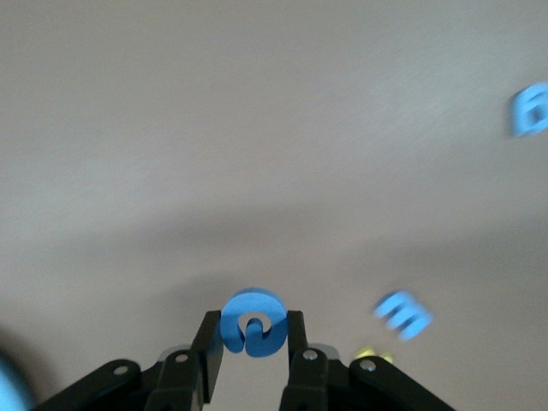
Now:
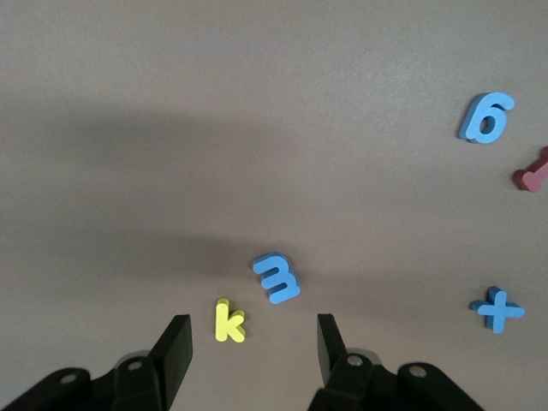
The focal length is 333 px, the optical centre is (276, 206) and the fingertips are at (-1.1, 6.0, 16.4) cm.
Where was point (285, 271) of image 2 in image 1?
[411, 303]
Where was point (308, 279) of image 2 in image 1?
[435, 305]
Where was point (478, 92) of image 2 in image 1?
[512, 93]
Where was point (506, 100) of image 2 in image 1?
[544, 87]
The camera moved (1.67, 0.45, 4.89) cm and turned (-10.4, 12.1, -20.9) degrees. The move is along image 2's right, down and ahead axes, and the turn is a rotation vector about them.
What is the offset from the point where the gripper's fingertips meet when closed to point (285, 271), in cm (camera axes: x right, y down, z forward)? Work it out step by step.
Match in image 1: (411, 303)
Lens distortion: small
Without the rotation = (411, 303) rotated by (10.4, -12.1, 20.9) degrees = (303, 264)
Disparity in x = 303 - 285 = 18 px
Pixels from centre = 303 - 276 = 27 px
Depth = (focal length * move right - pixels from centre * move ahead) / disparity = (333 * 1.67 - 27 * 4.89) / 18 = (556.11 - 132.03) / 18 = 424.08 / 18 = 23.6 cm
Right of the camera = (x - centre x) * depth / focal length = (285 - 276) * 23.6 / 333 = 0.6 cm
Down from the camera = (y - centre y) * depth / focal length = (271 - 206) * 23.6 / 333 = 4.6 cm
From the fingertips = (right, down, depth) - fingertips = (0.6, 4.6, 23.6) - (-1.1, 6.0, 16.4) = (1.7, -1.4, 7.2) cm
Between the fingers? no
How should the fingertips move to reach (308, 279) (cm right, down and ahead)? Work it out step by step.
Match in image 1: (435, 305)
Lens distortion: small, but there's too little parallax to triangulate reliably
Estimated depth ~ 25.2 cm
Right of the camera = (x - centre x) * depth / focal length = (308 - 276) * 25.2 / 333 = 2.4 cm
Down from the camera = (y - centre y) * depth / focal length = (279 - 206) * 25.2 / 333 = 5.5 cm
From the fingertips = (right, down, depth) - fingertips = (2.4, 5.5, 25.2) - (-1.1, 6.0, 16.4) = (3.5, -0.5, 8.8) cm
Between the fingers? no
